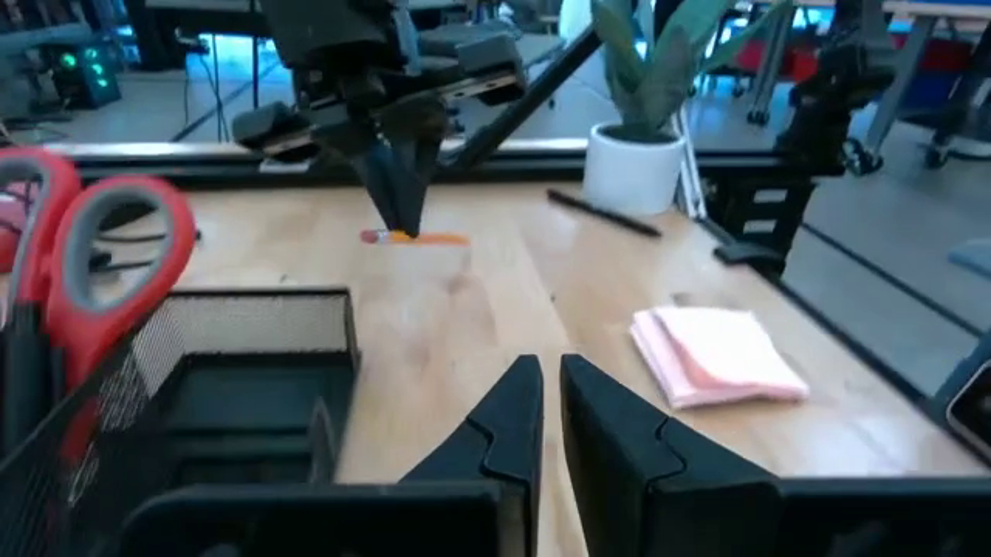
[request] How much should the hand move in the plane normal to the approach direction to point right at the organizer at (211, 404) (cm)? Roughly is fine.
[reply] 17 centimeters to the left, 10 centimeters down
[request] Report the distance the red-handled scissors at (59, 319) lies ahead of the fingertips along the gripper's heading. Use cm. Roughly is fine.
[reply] 4 centimeters
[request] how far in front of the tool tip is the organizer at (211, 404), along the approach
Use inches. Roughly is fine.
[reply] 5 inches
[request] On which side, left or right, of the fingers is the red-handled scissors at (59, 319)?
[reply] left
